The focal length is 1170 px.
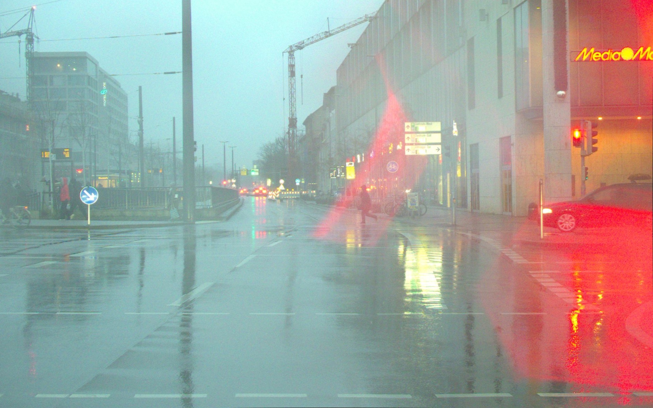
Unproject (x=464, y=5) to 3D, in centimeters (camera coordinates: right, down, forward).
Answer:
(673, -925, 5594)

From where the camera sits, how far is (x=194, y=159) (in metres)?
45.5

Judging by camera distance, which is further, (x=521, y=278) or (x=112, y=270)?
(x=521, y=278)

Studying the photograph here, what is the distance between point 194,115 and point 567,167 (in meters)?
14.7

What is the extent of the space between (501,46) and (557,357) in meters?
16.8

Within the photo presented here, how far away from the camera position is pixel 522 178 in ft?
169

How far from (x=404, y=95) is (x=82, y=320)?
76.3 ft

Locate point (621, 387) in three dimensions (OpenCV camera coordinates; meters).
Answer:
(2.20, 1.38, 8.63)

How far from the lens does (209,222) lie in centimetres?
4402

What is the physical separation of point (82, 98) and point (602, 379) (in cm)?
3218

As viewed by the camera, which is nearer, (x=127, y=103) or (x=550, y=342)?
(x=127, y=103)

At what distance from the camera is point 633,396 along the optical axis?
26.8ft

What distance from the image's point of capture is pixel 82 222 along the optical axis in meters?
39.3

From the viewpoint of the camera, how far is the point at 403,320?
5690 cm

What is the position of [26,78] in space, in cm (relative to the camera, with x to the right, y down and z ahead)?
(-990, -400, 3875)

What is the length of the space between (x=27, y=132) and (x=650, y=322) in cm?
2948

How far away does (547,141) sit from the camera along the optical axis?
167 feet

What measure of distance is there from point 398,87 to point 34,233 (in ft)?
76.5

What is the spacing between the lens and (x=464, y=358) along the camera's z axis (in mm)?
56239

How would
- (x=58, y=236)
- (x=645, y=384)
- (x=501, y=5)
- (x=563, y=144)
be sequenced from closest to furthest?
1. (x=645, y=384)
2. (x=58, y=236)
3. (x=563, y=144)
4. (x=501, y=5)

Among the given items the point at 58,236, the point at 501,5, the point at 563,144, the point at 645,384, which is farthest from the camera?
the point at 501,5

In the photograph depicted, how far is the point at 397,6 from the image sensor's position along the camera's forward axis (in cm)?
5624
